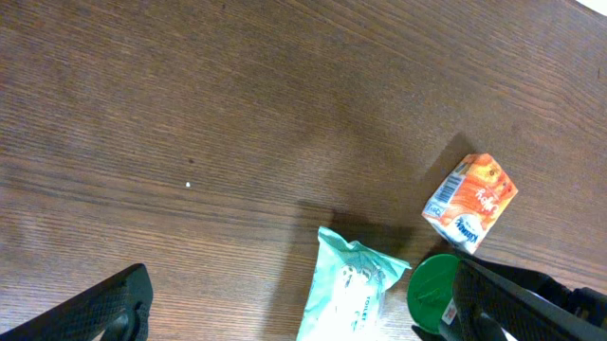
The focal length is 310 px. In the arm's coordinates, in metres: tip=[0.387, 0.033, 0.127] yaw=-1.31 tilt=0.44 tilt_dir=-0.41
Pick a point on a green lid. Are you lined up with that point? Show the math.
Green lid: pixel (431, 285)
Going straight down, the gripper lands at: (248, 195)
Gap right in the image ≈ 0.148 m
Gap up in the image ≈ -0.079 m
Image right, in the arm's axes = (cos(yaw), sin(yaw)) = (cos(-1.31), sin(-1.31)) = (0.258, -0.966)
Image up, in the arm's axes = (-sin(yaw), cos(yaw)) = (0.966, 0.258)
Move = gap right * image right + gap up * image up = 0.148 * (0.258, -0.966) + (-0.079) * (0.966, 0.258) = (-0.038, -0.163) m
Target = tip + move = (0.387, 0.033) + (-0.038, -0.163) = (0.349, -0.130) m
Length of the move = sqrt((-0.038)^2 + (-0.163)^2) = 0.167 m
Lined up (within 0.02 m)? 0.167 >= 0.02, so no
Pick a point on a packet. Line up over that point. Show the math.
Packet: pixel (475, 193)
Going straight down, the gripper lands at: (248, 195)
Gap right in the image ≈ 0.188 m
Gap up in the image ≈ -0.002 m
Image right, in the arm's axes = (cos(yaw), sin(yaw)) = (cos(-1.31), sin(-1.31)) = (0.258, -0.966)
Image up, in the arm's axes = (-sin(yaw), cos(yaw)) = (0.966, 0.258)
Move = gap right * image right + gap up * image up = 0.188 * (0.258, -0.966) + (-0.002) * (0.966, 0.258) = (0.047, -0.182) m
Target = tip + move = (0.387, 0.033) + (0.047, -0.182) = (0.434, -0.149) m
Length of the move = sqrt(0.047^2 + (-0.182)^2) = 0.188 m
Already lined up (within 0.02 m)? 0.188 >= 0.02, so no
